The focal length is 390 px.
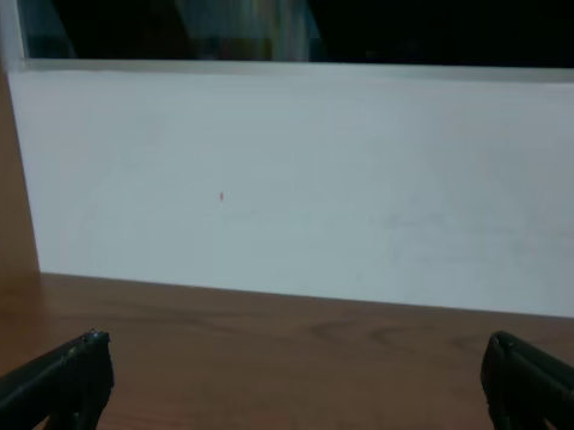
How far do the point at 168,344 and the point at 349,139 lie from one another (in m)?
0.393

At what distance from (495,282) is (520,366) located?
60.6 cm

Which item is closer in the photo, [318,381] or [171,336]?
[318,381]

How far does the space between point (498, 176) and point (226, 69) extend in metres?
0.439

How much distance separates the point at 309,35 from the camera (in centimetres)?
58.7

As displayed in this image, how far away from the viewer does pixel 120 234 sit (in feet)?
2.270

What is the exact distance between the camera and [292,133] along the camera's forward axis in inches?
23.67

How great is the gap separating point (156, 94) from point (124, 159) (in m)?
0.122

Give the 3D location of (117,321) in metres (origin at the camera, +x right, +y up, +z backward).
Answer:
(-0.250, -0.158, -0.575)

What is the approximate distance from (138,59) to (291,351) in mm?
516

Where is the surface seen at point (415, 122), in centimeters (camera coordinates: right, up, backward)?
(19.0, 13.7, -57.0)

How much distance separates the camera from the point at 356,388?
0.451 metres

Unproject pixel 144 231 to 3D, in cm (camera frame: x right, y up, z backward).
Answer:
(-25.0, -2.8, -68.4)

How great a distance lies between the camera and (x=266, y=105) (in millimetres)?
597

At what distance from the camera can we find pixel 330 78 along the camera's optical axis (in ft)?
1.881

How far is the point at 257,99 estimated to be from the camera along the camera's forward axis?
1.957ft

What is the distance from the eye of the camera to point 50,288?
67.5 cm

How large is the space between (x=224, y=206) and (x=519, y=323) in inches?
19.87

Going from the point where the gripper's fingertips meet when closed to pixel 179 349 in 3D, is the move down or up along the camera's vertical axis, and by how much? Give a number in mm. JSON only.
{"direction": "down", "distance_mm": 145}

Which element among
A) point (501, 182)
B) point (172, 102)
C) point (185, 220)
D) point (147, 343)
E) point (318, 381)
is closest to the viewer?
point (318, 381)

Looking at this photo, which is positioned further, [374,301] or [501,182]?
[374,301]

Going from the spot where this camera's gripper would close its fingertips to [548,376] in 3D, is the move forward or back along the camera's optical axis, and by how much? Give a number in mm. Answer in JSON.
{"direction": "back", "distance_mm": 22}

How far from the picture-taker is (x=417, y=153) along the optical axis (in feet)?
1.904

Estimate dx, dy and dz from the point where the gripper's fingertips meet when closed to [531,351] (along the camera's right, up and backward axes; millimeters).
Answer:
(52, 4, 13)

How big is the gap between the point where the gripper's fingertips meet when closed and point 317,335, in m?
0.482

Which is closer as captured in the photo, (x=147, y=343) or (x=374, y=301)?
(x=147, y=343)

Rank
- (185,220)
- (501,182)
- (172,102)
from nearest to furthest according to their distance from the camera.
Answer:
(501,182), (172,102), (185,220)
